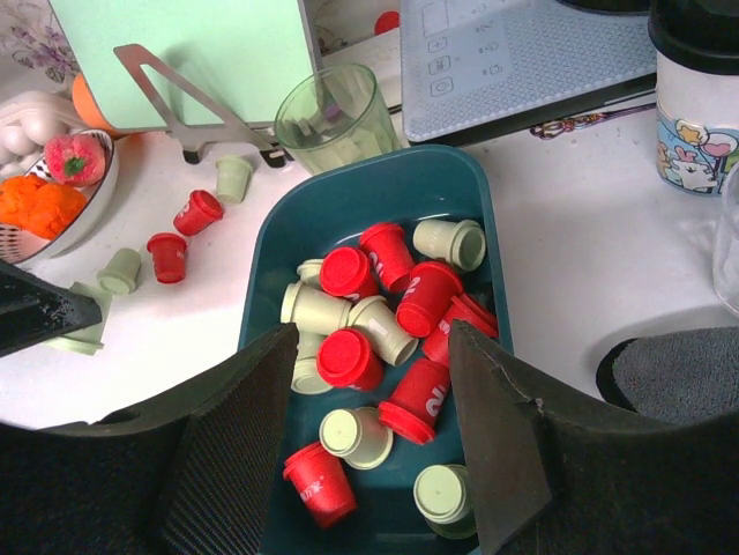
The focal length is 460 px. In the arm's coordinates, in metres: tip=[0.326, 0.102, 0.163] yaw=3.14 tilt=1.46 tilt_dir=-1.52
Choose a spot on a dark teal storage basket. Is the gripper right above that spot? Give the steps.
Dark teal storage basket: at (407, 185)
Spot straight below the gripper: (472, 437)
Gap right in the picture ≈ -0.016 m
Gap up in the picture ≈ 0.167 m
Picture right, in the arm's axes = (cos(yaw), sin(yaw)) = (cos(3.14), sin(3.14)) = (-1.000, 0.002)
Picture up, in the arm's axes = (-sin(yaw), cos(yaw)) = (-0.002, -1.000)
Move = gap right × picture right + gap up × picture up = -0.016 × (-1.000, 0.002) + 0.167 × (-0.002, -1.000) = (0.016, -0.167) m
Goal = tip + move = (0.326, 0.102) + (0.016, -0.167) = (0.342, -0.065) m
Distance to move = √(0.016² + (-0.167)²) = 0.168 m
Lined up (within 0.02 m)? 0.168 ≥ 0.02, so no
